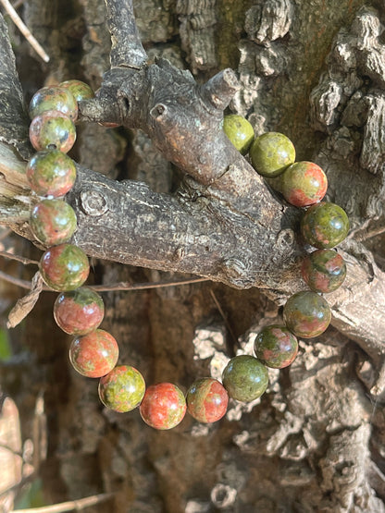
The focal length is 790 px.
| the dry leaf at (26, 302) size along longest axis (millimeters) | 12 |
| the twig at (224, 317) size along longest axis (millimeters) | 16 |
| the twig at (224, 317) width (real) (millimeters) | 1 |
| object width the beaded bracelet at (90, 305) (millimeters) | 64 |
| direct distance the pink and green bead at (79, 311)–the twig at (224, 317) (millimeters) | 61 |
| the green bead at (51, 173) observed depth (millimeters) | 143 |
